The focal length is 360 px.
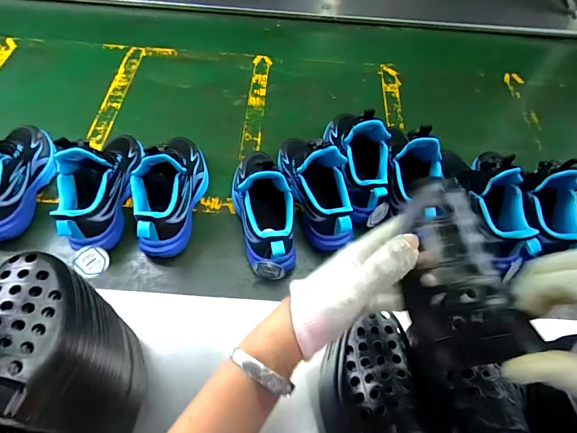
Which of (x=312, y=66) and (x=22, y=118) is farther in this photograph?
(x=312, y=66)

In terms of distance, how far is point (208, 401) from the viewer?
27.0 cm

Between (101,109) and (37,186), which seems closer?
(37,186)

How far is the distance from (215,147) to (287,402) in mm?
491

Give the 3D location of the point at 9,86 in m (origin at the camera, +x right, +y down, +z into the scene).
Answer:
(-0.627, -0.291, 0.818)

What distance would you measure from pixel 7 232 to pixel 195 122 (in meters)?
0.394

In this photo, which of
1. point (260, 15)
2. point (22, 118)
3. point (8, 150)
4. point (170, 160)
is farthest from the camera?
point (260, 15)

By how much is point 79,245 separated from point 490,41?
3.422ft

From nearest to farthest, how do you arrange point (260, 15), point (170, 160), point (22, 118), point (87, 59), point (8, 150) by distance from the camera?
point (170, 160) → point (8, 150) → point (22, 118) → point (87, 59) → point (260, 15)

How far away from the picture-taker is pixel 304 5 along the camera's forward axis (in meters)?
1.545

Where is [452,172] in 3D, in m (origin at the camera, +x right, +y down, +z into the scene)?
(0.304, -0.081, 0.675)

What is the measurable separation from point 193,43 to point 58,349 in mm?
831

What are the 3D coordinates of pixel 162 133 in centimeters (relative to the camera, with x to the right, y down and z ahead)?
(-26.5, -17.5, 76.7)

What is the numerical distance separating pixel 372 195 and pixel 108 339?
405 mm

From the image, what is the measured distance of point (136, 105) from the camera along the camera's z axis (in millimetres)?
799

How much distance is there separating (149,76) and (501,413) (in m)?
0.888

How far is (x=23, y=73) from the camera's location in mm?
841

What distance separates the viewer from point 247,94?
2.736 ft

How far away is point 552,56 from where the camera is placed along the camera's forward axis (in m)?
1.171

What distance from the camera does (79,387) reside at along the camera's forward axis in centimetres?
34.7

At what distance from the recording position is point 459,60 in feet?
3.243

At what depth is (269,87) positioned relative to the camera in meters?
0.852

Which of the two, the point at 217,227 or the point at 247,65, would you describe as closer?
the point at 217,227
